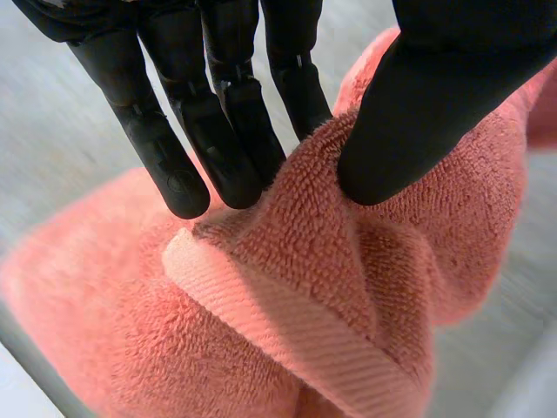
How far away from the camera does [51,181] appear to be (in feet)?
1.910

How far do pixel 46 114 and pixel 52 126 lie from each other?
0.028 metres

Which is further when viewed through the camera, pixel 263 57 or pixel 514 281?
pixel 263 57

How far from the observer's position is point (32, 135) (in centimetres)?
60.1

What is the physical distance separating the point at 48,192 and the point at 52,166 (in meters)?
0.047

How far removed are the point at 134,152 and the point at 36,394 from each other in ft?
1.295

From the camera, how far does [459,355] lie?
0.488 metres

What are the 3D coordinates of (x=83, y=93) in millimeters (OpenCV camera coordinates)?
(-355, -215, 615)

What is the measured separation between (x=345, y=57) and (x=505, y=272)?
1.431 feet

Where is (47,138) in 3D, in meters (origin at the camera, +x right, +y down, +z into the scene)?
(-0.410, -0.129, 0.599)

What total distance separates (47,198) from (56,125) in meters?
0.133

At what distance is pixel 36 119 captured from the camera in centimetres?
60.7

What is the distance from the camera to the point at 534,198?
0.529 m

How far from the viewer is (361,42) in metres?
0.607

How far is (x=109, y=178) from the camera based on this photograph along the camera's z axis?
57.9 centimetres

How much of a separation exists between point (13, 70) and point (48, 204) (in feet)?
0.907

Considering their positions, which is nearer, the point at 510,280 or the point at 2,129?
the point at 510,280

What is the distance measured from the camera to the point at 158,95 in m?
0.602

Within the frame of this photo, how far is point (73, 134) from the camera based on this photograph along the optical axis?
599 millimetres

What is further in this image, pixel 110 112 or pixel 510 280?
pixel 110 112

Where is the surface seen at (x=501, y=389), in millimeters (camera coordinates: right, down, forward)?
(312, 249, 475)
